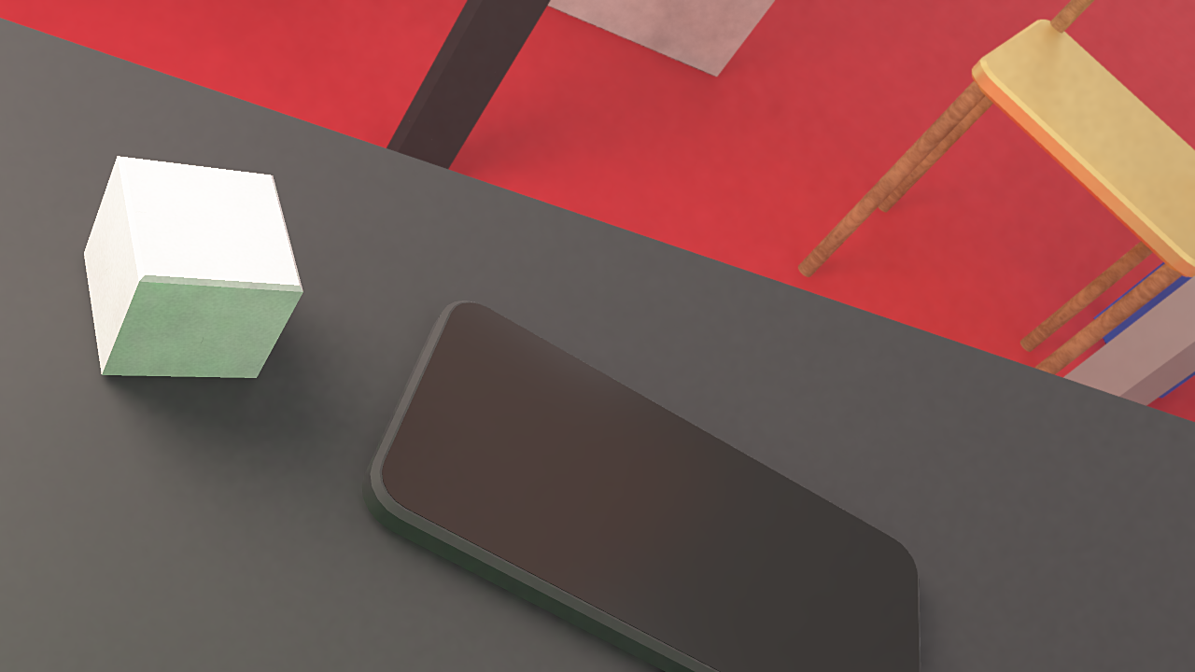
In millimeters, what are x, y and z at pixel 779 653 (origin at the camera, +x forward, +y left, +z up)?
(282, -43, -76)

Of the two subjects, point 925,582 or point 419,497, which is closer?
point 419,497

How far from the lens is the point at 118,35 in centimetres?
152.5

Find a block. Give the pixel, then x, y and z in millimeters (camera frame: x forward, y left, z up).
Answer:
[189,271], at (231, 79, 13)

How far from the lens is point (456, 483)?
0.867 feet

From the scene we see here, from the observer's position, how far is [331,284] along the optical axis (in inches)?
11.56

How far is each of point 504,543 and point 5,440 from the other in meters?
0.10

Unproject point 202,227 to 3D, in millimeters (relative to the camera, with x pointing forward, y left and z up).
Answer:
(239, 80, 22)

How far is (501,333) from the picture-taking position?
0.988 feet

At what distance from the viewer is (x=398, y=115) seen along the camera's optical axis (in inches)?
67.66

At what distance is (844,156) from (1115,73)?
1749 millimetres

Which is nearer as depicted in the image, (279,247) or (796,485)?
(279,247)

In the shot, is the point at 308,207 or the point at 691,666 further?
the point at 308,207

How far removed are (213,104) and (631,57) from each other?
6.304ft

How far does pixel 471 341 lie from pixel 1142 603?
0.25 metres

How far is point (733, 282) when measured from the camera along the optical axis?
1.258ft

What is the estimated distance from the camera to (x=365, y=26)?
181.1cm

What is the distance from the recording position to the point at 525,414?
0.945 ft
